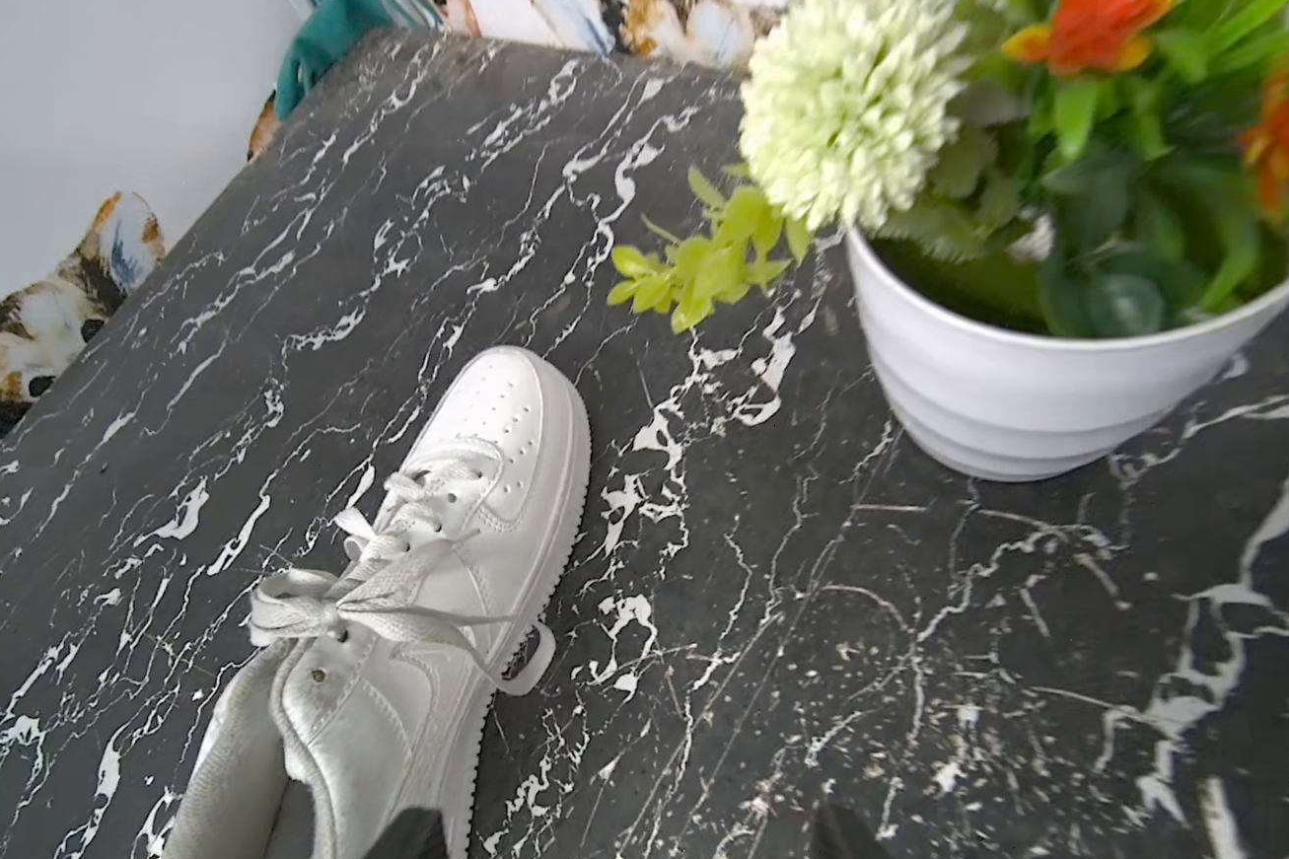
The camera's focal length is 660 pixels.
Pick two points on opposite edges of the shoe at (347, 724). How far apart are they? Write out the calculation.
Physical size ≈ 10.0 cm
Edge pixels: (236, 674), (473, 782)
Apparent size = √((473 - 236)² + (782 - 674)²) = 260 px
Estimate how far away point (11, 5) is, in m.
0.504
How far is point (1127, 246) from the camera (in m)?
0.182
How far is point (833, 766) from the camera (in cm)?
25.1
